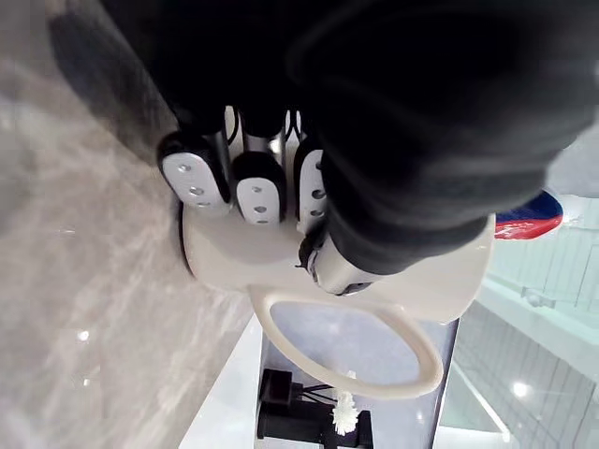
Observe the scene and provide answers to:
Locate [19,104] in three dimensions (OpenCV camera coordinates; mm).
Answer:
(-65, -30, 61)

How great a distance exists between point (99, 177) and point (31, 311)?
4.1cm

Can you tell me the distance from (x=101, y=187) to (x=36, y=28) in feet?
0.14

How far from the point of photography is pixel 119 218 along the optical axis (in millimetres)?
98

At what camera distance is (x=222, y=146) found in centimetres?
9.9

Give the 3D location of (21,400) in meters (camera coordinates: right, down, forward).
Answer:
(-0.078, 0.044, 0.074)

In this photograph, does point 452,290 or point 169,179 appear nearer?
point 169,179

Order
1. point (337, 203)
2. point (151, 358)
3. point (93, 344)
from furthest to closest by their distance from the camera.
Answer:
point (151, 358) → point (93, 344) → point (337, 203)

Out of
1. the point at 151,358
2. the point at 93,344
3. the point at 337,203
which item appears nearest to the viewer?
the point at 337,203

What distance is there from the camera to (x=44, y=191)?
0.07m

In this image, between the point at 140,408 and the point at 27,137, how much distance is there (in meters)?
0.13

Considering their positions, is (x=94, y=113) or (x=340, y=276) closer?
(x=94, y=113)

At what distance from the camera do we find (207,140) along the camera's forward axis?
9.3 centimetres

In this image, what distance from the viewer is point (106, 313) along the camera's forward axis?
10.0 cm

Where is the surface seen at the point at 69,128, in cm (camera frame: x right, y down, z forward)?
(-6.4, -2.9, 7.5)

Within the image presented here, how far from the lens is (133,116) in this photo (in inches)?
3.78

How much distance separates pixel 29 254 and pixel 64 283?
0.048ft

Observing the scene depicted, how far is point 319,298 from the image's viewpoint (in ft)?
0.52

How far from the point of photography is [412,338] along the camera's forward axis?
0.502 feet

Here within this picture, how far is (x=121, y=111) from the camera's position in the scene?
9.1cm

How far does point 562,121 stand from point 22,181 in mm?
114

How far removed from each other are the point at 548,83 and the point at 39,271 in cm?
11.8
